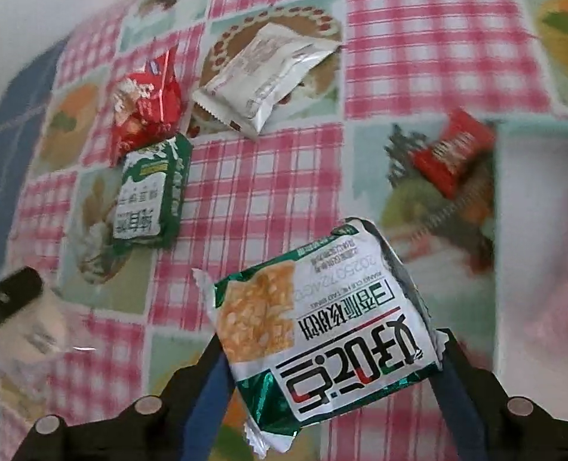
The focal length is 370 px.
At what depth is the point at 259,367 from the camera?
3.72 inches

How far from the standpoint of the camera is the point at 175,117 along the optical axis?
0.232 m

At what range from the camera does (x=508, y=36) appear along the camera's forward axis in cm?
17.5

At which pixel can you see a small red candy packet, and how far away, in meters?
(452,159), 0.160 meters

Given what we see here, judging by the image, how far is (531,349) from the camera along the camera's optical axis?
0.130 m

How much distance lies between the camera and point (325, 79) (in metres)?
0.217

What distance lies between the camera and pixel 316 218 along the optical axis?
0.635 ft

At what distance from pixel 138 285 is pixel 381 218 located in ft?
0.528

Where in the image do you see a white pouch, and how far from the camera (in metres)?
[267,79], 0.212 metres

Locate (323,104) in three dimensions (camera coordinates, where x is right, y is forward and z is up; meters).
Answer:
(0.023, 0.213, 0.076)

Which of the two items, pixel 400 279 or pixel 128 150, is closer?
pixel 400 279

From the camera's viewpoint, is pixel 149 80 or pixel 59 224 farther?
pixel 59 224

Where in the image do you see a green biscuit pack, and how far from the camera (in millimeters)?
[150, 192], 216 millimeters

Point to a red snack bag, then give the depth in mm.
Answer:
(144, 103), 229 mm

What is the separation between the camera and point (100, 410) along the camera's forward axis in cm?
21.9

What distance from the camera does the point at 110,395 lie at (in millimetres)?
217

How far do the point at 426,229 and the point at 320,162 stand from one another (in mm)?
70

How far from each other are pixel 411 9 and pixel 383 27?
26 millimetres

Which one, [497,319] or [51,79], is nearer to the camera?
[497,319]

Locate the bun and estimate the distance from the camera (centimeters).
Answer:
(37,323), 16.1 centimeters

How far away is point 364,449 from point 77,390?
21.6cm

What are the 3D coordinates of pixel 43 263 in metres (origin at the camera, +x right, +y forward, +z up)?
(-0.226, 0.290, -0.029)
